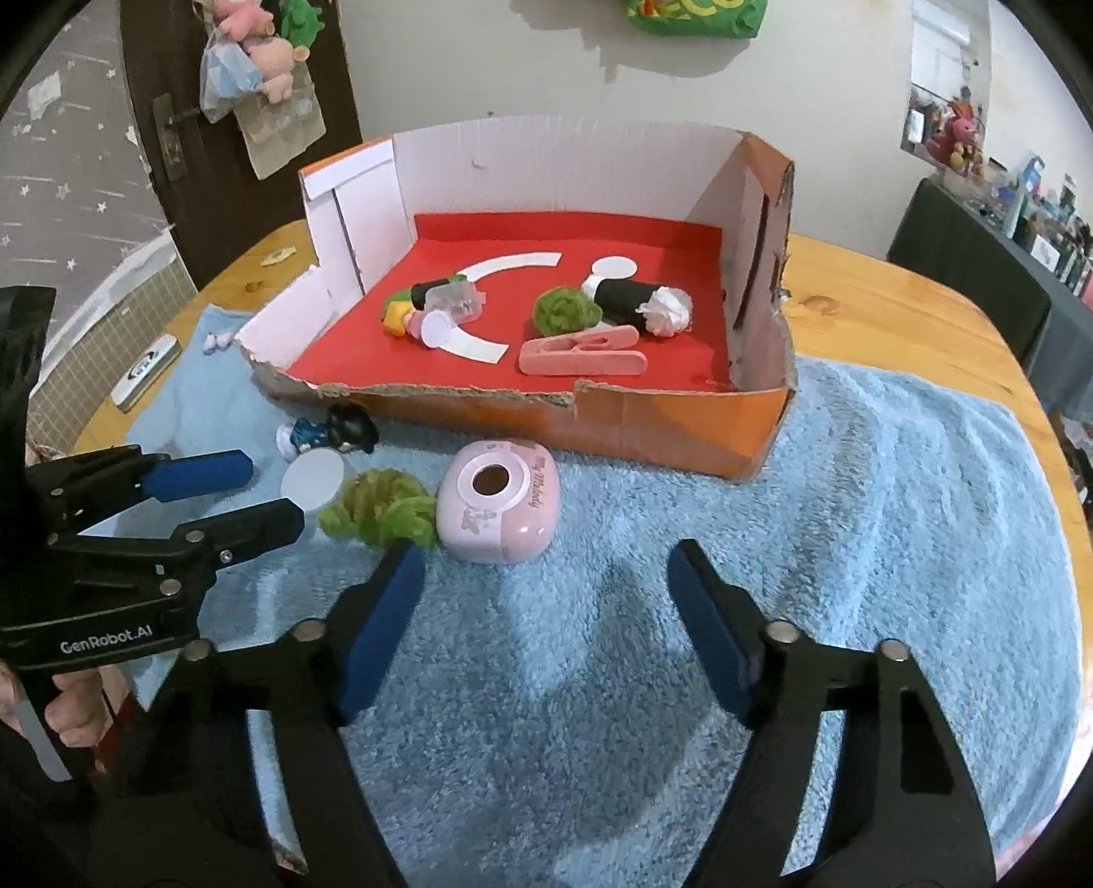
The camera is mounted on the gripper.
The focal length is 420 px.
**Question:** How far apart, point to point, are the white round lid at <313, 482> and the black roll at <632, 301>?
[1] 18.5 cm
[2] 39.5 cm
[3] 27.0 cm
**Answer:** 1

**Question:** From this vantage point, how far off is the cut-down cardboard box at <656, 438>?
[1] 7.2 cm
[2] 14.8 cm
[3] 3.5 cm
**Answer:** 2

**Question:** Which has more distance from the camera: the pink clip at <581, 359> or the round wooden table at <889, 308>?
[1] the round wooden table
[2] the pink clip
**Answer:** 1

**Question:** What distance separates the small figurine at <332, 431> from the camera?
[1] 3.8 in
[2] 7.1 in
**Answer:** 2

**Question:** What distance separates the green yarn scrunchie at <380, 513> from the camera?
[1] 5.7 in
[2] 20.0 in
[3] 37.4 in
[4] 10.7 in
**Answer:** 1

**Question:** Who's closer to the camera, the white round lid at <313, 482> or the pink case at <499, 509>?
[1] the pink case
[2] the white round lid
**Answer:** 1

